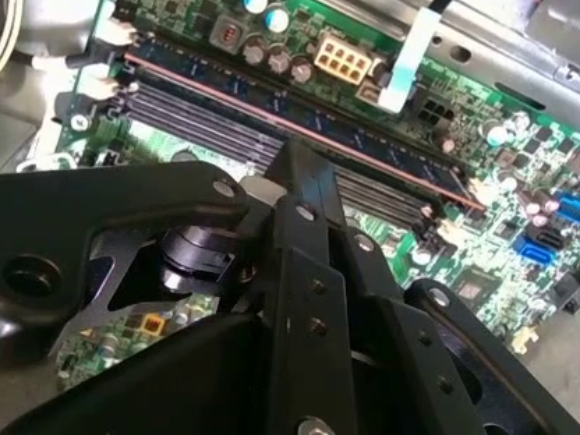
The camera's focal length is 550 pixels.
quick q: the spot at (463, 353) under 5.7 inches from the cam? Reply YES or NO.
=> YES
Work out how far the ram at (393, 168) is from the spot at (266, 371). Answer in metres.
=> about 0.131 metres
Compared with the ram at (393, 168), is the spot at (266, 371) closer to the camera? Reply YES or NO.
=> YES
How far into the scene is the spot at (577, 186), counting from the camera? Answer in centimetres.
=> about 23.8 centimetres
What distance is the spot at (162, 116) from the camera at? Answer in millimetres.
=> about 206 millimetres
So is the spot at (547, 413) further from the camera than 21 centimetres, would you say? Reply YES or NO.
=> NO
